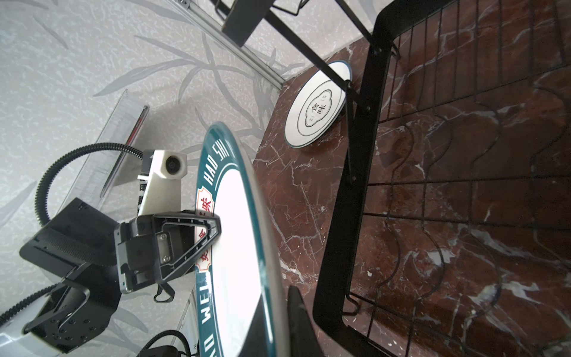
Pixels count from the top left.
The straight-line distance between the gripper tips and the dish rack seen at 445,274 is 19.2cm.
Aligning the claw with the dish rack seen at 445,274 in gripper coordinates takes 16.0cm to the right and 7.5cm down.
